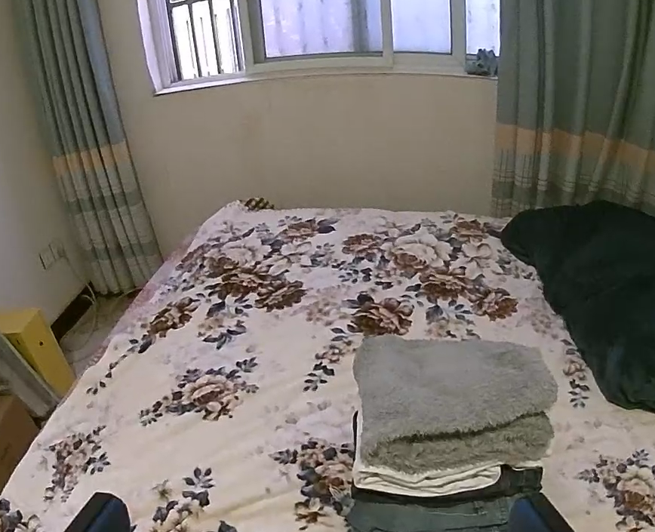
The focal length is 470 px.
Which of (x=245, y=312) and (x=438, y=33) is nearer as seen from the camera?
(x=245, y=312)

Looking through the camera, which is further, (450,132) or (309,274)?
(450,132)

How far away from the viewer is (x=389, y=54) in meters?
1.581

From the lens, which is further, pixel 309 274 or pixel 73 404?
pixel 309 274

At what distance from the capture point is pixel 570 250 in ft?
3.600

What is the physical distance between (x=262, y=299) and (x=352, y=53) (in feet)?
3.546

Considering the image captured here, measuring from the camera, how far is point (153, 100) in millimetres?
1710

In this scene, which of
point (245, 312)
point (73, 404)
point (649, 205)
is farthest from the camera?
point (649, 205)

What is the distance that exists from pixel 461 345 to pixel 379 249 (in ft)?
2.264

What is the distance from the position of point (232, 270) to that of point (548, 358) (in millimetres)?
871

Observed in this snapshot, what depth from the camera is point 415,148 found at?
1.640 m

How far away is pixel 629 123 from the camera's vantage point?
135.9 cm

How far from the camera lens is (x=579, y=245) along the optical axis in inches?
42.82

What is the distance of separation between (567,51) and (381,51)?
26.67 inches

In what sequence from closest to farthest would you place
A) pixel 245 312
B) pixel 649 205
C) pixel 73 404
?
pixel 73 404 → pixel 245 312 → pixel 649 205

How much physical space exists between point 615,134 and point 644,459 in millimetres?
1193

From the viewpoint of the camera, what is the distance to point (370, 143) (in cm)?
166.7

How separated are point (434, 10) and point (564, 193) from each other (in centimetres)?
82.8

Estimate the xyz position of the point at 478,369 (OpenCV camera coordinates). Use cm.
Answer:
(21.8, 14.2, 62.2)

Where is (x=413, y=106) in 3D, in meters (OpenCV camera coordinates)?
(0.303, -0.585, 1.569)

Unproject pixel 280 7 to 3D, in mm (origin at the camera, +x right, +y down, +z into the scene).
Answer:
(-175, -1042, 1618)

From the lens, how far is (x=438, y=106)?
1.551m

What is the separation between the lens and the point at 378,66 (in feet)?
5.152
